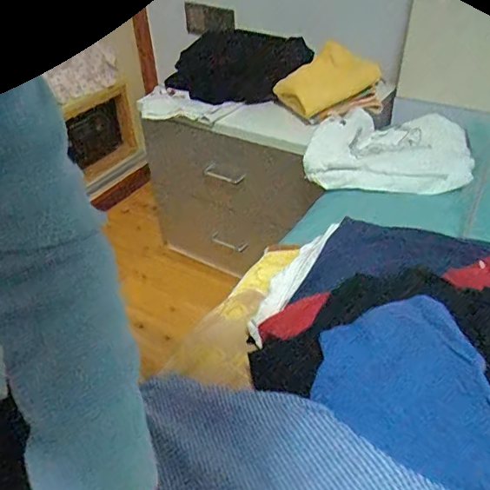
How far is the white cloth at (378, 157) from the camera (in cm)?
97.8
